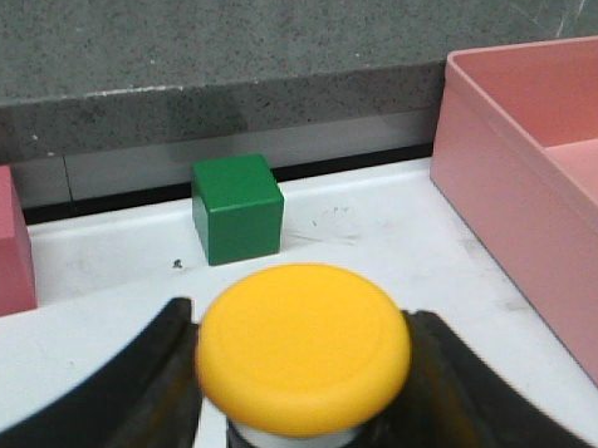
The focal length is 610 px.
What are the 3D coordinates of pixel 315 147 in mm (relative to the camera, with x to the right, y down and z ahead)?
(13, -58, 461)

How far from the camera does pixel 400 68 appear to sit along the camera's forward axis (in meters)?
0.427

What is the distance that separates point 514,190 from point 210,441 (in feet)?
0.758

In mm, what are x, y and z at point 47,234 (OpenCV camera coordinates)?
(-165, 6, 410)

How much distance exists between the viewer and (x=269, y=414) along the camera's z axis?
9.4cm

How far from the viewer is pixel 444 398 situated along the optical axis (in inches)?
3.62

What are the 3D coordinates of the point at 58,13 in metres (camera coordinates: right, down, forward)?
(-0.167, -0.147, 0.432)

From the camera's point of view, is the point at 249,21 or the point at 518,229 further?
the point at 249,21

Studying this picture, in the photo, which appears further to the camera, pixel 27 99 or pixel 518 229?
pixel 518 229

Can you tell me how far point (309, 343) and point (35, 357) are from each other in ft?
0.946

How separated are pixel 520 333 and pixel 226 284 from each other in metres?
0.185

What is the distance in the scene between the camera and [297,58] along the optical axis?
0.420 m

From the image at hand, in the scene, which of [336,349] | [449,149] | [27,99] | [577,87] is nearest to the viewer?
[336,349]

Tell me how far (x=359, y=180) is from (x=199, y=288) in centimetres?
16.0

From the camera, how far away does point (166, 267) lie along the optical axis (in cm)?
39.8

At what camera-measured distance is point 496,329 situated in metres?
0.381

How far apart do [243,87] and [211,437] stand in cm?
21.1

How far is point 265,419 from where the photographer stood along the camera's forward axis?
0.094 metres

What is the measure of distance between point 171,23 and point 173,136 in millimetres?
93

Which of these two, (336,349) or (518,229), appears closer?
(336,349)

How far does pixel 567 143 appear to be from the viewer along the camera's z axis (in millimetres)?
532

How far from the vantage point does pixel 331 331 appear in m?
0.105

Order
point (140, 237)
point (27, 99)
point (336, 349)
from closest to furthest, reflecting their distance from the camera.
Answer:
1. point (336, 349)
2. point (27, 99)
3. point (140, 237)
